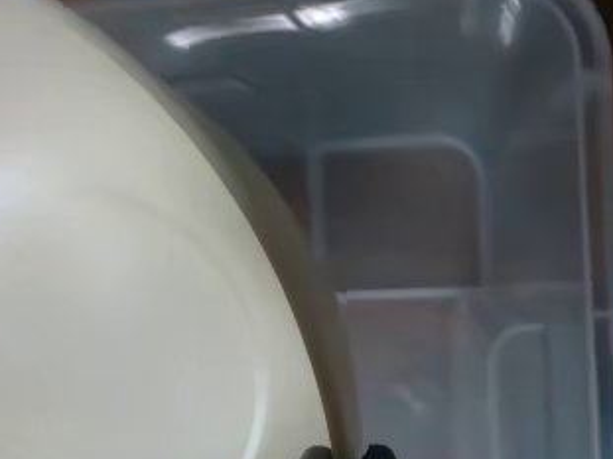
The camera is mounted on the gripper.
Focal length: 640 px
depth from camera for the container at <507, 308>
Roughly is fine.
27 cm.
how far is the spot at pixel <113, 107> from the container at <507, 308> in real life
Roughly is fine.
20 cm.
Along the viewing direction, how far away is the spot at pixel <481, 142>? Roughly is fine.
27 cm.
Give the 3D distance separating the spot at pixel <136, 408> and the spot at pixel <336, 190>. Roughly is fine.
16 cm.
